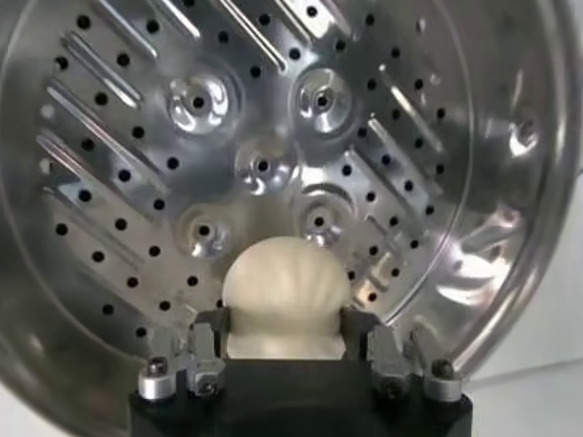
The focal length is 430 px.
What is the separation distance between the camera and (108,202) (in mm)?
227

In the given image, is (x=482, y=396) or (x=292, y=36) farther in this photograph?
(x=482, y=396)

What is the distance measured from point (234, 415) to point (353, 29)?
0.212m

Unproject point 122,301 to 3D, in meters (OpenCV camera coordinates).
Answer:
(-0.103, 0.050, 0.256)

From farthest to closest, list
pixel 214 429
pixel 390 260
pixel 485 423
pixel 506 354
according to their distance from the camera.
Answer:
pixel 506 354, pixel 485 423, pixel 390 260, pixel 214 429

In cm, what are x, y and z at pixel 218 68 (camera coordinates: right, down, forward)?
(-4.0, -8.1, 23.1)

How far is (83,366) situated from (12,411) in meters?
0.261

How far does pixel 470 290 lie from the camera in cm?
26.1

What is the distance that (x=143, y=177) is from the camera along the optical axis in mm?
231

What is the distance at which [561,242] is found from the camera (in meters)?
0.530

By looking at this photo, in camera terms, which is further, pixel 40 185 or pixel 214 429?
pixel 40 185

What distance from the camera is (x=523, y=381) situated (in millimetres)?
550

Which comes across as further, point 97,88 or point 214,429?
point 97,88

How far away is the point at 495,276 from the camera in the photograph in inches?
9.96

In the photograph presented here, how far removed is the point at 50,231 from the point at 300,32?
6.76 inches

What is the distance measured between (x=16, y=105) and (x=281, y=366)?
0.550 feet

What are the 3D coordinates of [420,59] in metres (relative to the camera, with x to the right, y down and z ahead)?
(0.077, -0.095, 0.261)

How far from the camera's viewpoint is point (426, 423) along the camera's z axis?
0.138m

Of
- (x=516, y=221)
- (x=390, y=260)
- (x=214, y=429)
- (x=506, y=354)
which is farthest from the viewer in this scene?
(x=506, y=354)

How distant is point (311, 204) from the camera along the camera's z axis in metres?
0.266

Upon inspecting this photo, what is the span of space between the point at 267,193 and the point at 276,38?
0.087 meters

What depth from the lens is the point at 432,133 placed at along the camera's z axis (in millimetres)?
272

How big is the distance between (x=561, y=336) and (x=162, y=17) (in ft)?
1.988
